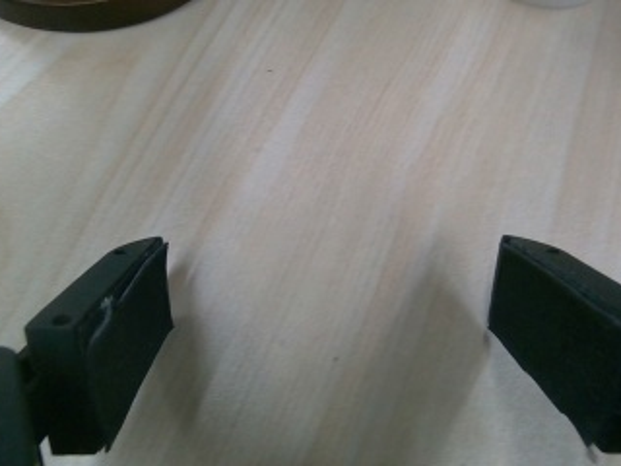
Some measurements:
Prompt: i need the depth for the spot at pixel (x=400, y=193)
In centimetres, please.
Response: 11.8 cm.

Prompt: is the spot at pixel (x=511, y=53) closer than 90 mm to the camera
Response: Nope.

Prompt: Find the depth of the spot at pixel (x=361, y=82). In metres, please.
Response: The spot at pixel (x=361, y=82) sits about 0.131 m away.

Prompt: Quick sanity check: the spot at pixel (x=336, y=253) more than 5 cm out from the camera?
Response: Yep.

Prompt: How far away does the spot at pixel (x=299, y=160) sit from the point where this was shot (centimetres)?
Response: Depth: 11.9 cm.

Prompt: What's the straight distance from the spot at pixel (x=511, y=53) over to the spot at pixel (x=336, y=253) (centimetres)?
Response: I'd say 9.2 cm.

